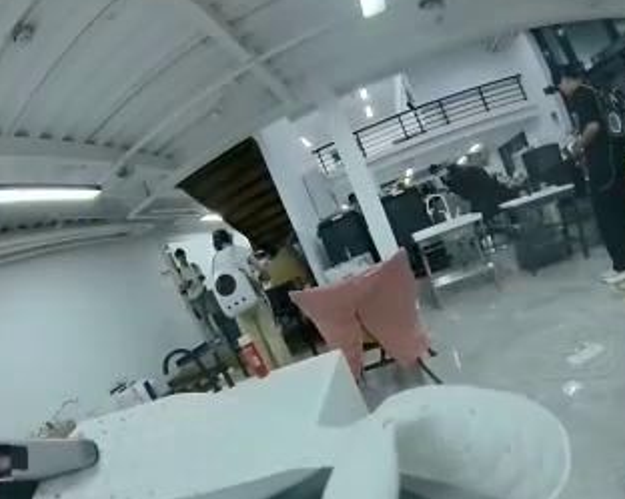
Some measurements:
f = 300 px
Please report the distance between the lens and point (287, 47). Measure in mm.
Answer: Somewhere near 2341 mm.
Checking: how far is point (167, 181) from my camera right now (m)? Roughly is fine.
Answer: 3.75 m or so.
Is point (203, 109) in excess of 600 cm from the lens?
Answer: no
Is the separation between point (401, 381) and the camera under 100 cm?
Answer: no
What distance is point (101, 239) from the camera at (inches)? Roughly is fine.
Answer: The depth is 155 in.
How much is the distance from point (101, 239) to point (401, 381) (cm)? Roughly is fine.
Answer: Just about 430 cm.
